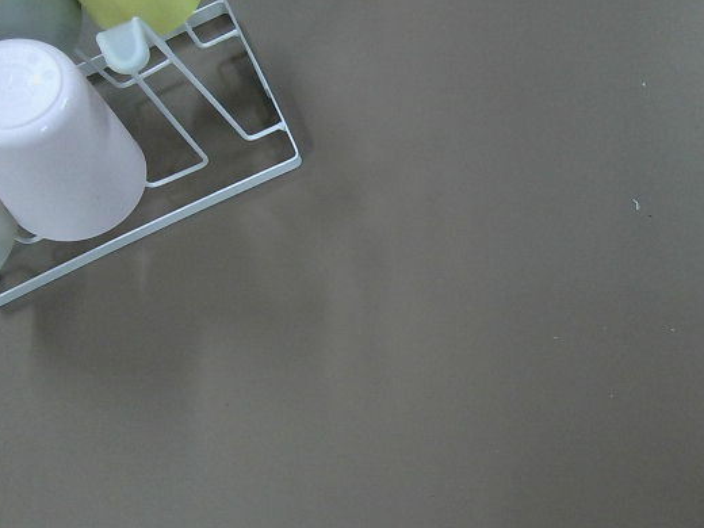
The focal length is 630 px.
Which is closer to where the photo was taken from, the spot at pixel (18,110) or the spot at pixel (650,72)?
=> spot at pixel (18,110)
Depth of the spot at pixel (152,378) from the viewer in cm? Just the number.
=> 41
how far away is the spot at pixel (394,241) from the camera in this shot
In cm, please. Just the number.
=> 42
depth of the spot at pixel (240,386)
In cm, please. Just the number.
=> 41
Now find how far the spot at pixel (152,378) is from the spot at pixel (240,386). In cm, please. Just the number.
=> 6
How far does the spot at pixel (67,289) lie from the point of view of this shot in cm? Just the number.
=> 43
